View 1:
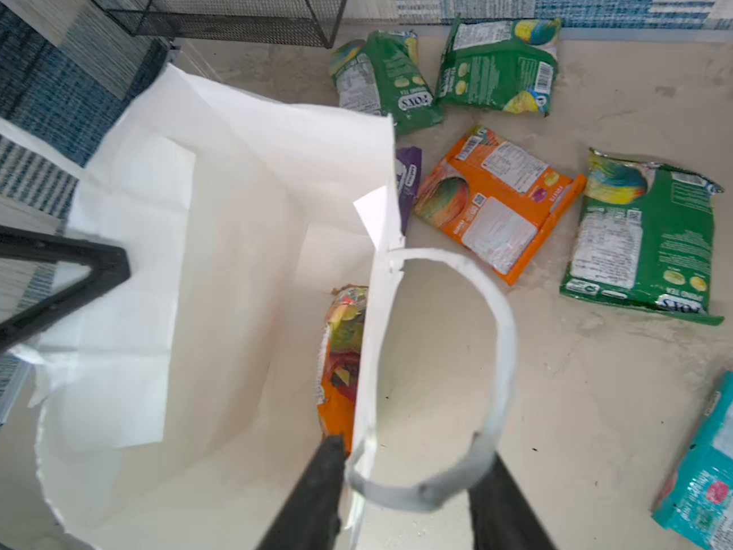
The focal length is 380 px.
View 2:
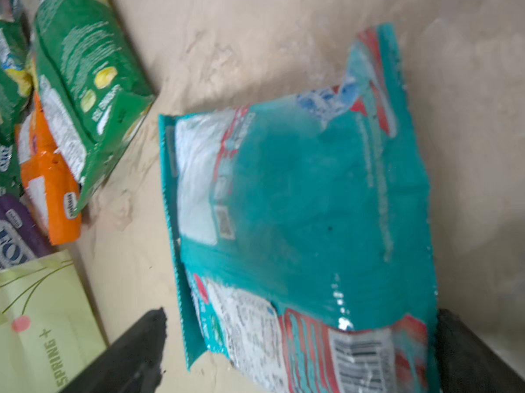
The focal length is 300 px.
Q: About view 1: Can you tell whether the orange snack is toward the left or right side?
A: right
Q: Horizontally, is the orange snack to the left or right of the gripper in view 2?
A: left
